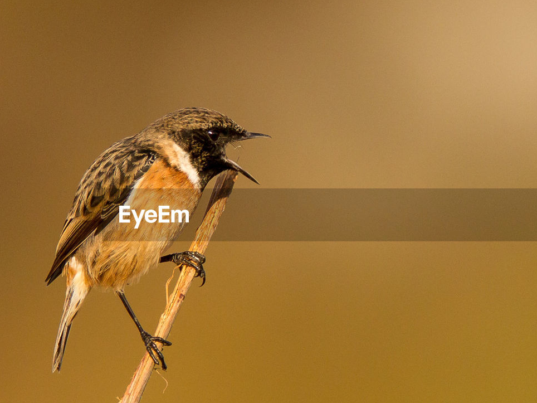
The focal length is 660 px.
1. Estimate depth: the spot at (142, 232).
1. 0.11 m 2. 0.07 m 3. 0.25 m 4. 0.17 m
3.
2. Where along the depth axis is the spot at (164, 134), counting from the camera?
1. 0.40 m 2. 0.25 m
2.
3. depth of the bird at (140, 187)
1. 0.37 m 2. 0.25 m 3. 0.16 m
2.
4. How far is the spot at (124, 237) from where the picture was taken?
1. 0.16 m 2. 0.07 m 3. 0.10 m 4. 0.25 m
4.
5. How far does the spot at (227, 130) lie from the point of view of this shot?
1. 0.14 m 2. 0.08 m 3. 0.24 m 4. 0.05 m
3.
